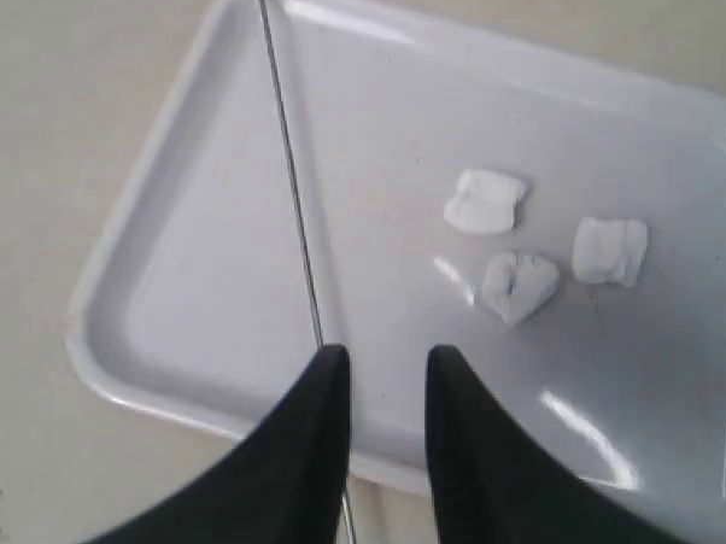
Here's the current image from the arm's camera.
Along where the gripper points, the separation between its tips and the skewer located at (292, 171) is 5.6 inches.
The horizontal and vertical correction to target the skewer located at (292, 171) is 1.6 inches to the left and 0.3 inches up.
